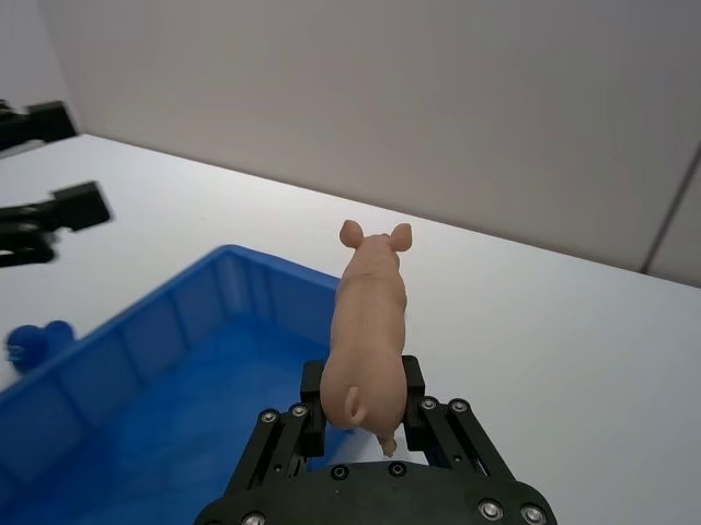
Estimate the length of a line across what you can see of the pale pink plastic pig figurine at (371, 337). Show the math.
Physical span ≈ 2.7 cm
Opposite edges: (331, 335), (404, 339)
Span in pixels = sqrt((404 - 331)^2 + (339 - 335)^2) = 73 px
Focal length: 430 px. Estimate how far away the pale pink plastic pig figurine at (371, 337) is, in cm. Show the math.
Depth = focal length * physical span / span in pixels = 430 * 2.7 / 73 = 15.9 cm
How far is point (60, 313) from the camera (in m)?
0.415
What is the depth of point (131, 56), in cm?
66.1
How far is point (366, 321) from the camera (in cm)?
15.9
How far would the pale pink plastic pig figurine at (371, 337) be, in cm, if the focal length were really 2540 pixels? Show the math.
Depth = focal length * physical span / span in pixels = 2540 * 2.7 / 73 = 93.9 cm
